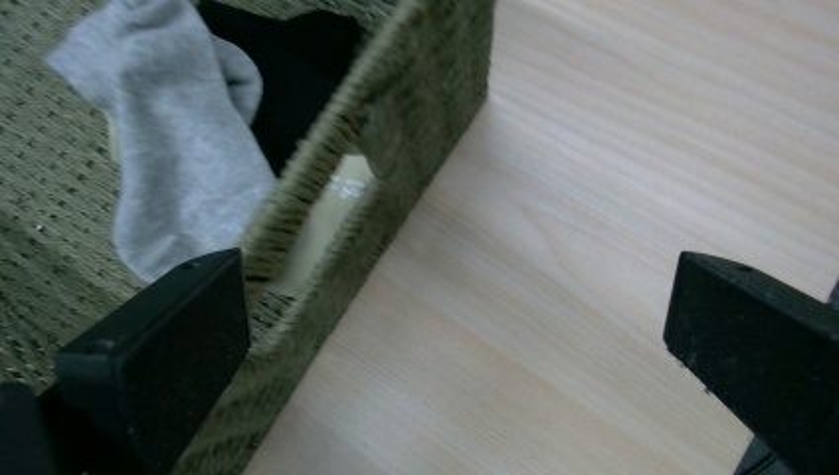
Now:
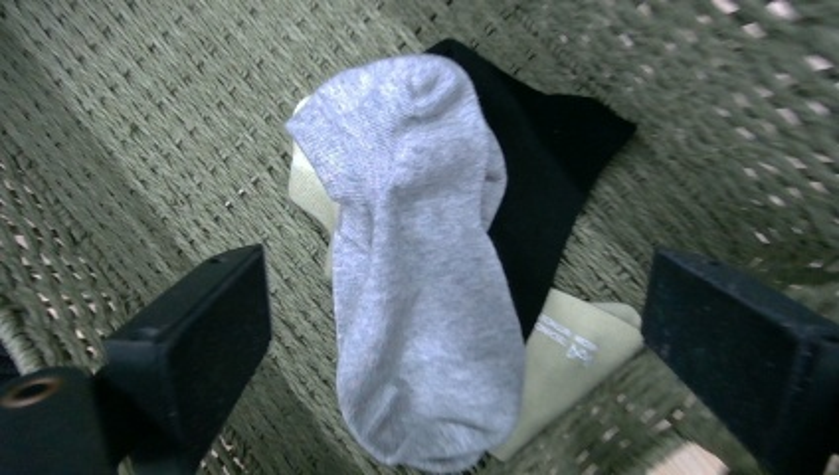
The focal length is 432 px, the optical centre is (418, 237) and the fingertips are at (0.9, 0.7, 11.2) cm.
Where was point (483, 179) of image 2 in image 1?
[221, 70]
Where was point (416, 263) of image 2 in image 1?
[169, 133]
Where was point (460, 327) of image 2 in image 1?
[216, 174]
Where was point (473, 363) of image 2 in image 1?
[232, 197]
